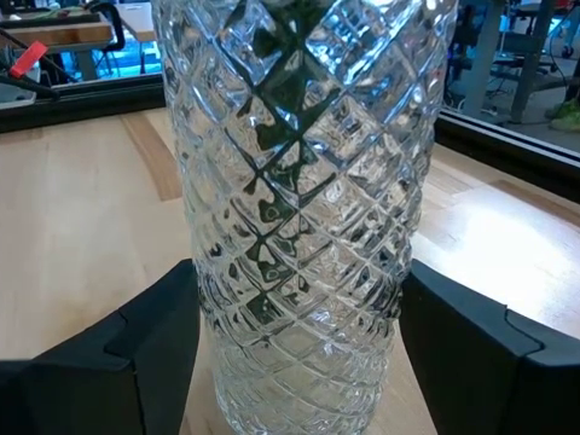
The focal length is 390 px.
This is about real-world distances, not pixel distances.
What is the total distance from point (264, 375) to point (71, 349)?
0.046 m

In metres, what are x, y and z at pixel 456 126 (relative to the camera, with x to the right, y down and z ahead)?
(0.123, -0.068, 0.295)

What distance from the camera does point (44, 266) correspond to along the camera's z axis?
17.9 cm

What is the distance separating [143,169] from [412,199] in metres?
0.228

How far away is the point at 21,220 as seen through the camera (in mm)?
214

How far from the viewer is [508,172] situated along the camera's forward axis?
263 millimetres

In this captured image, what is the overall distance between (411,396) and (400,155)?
3.53 inches

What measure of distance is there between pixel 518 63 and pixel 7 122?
3144 mm

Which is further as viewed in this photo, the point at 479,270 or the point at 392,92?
the point at 479,270

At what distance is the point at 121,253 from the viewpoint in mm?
189

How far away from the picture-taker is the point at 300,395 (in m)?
0.093

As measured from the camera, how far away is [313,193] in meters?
0.069

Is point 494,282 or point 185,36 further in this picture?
point 494,282

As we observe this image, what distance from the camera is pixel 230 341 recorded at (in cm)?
9.2

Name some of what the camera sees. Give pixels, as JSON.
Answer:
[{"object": "clear glass vase", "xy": [297, 206]}]

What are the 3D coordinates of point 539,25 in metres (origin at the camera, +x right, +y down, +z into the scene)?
(1.568, -1.204, 2.502)

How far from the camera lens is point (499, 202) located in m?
0.232

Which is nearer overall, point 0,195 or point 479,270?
point 479,270
